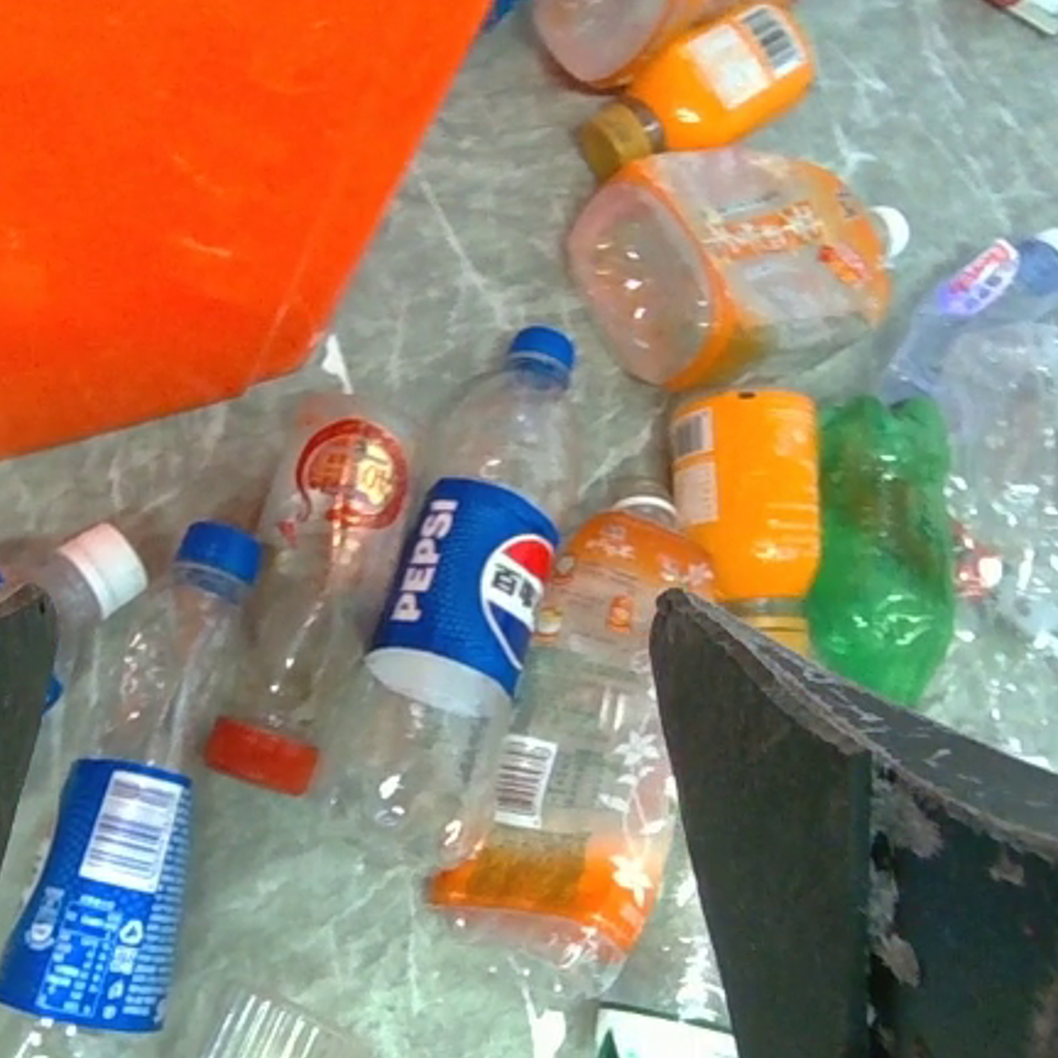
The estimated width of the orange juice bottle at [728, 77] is 5.5 cm.
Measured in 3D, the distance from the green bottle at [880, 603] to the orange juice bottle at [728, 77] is 27.1 cm.
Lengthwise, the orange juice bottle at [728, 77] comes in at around 12.4 cm.
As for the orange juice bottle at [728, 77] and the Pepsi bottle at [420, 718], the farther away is the orange juice bottle.
